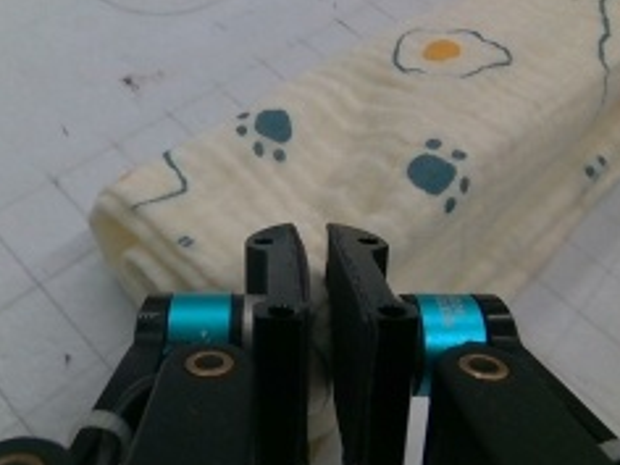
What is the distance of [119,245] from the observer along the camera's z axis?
110 millimetres

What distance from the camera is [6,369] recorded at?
0.374 ft

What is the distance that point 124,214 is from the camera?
4.07 inches

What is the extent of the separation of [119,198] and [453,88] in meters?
0.080

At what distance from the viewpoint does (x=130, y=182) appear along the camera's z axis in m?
0.107

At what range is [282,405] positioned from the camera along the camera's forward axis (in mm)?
78

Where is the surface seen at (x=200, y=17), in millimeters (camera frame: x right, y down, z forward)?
(-38, -74, 194)

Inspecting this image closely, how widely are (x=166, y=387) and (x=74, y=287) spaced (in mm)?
75

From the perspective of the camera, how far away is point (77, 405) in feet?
0.373

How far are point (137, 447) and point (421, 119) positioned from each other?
0.311 feet

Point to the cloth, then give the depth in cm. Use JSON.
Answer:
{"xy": [434, 130], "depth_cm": 12.5}

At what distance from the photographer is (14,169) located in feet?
0.468

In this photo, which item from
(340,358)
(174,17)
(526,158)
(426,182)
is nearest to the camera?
(340,358)

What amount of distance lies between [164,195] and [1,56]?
3.91 inches

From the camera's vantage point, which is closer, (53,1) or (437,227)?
(437,227)

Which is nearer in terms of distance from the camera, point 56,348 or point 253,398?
point 253,398

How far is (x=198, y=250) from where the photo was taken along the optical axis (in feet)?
0.324

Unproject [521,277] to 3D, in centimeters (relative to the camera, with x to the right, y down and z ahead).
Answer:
(5.6, 1.2, 15.7)
